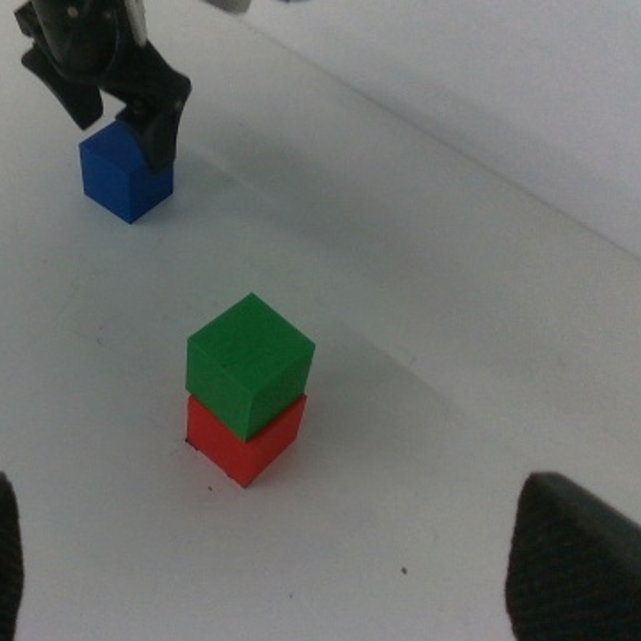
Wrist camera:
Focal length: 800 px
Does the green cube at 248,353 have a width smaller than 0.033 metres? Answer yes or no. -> no
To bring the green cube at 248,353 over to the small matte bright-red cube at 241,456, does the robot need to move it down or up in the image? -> down
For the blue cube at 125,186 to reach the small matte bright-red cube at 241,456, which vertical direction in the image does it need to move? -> down
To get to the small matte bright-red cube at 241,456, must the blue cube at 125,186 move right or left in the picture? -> right
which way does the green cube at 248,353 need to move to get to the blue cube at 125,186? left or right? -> left
